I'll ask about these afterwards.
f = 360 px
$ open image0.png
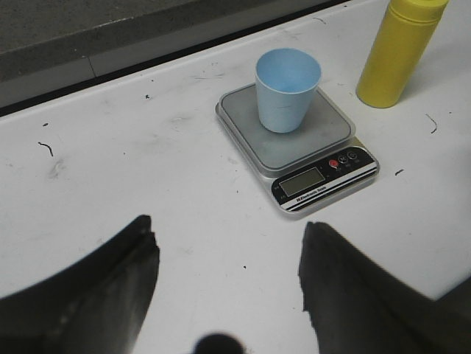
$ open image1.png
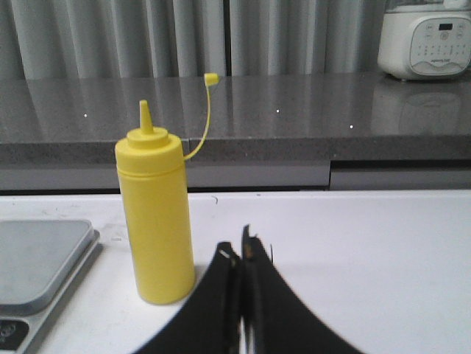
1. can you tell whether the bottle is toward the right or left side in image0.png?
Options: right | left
right
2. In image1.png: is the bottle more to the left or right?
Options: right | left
left
